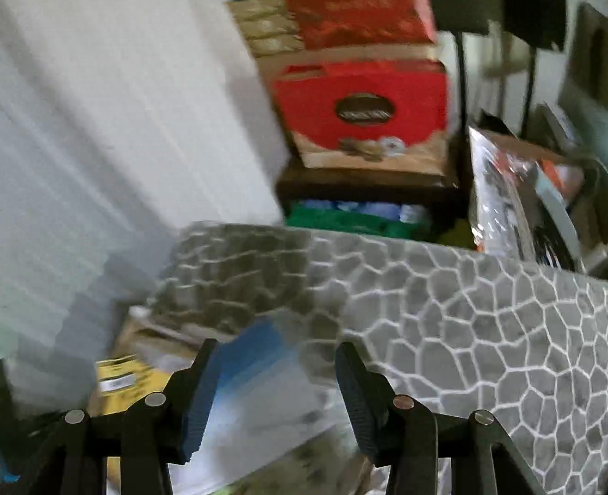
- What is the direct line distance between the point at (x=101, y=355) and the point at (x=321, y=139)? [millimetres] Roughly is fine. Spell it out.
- Six hundred forty-eight millimetres.
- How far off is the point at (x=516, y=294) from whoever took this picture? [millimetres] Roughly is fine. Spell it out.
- Two hundred twelve millimetres.
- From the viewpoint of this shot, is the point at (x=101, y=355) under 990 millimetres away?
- Yes.
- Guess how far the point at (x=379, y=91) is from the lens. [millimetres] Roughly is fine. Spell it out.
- Four hundred thirty-nine millimetres.
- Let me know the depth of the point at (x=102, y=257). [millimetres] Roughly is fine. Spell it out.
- Four hundred seven millimetres.
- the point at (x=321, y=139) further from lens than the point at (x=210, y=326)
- Yes.
